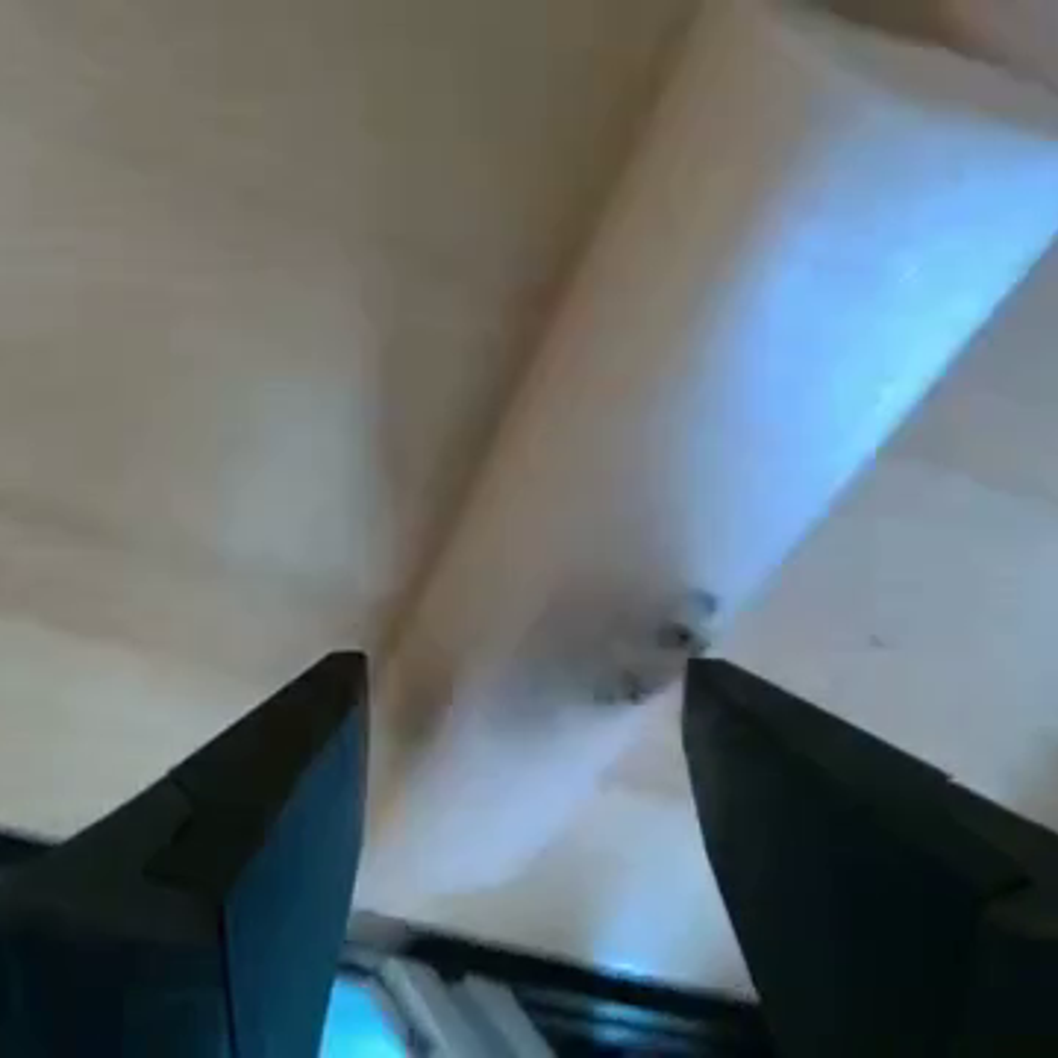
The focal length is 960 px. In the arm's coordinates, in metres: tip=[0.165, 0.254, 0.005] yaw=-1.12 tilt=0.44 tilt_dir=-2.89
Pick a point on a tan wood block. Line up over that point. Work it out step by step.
Tan wood block: at (747, 468)
Where the gripper would land: (541, 664)
Offset right in the image ~ 0.018 m
Offset up in the image ~ 0.030 m
Image right, in the arm's axes = (cos(yaw), sin(yaw)) = (cos(-1.12), sin(-1.12)) = (0.436, -0.900)
Image up, in the arm's axes = (-sin(yaw), cos(yaw)) = (0.900, 0.436)
Move = offset right * image right + offset up * image up = 0.018 * (0.436, -0.900) + 0.030 * (0.900, 0.436) = (0.035, -0.003) m
New position = tip + move = (0.165, 0.254) + (0.035, -0.003) = (0.200, 0.251) m
Distance to move = sqrt(0.035**2 + (-0.003)**2) = 0.035 m
Already lined up (within 0.02 m)? 0.035 >= 0.02, so no
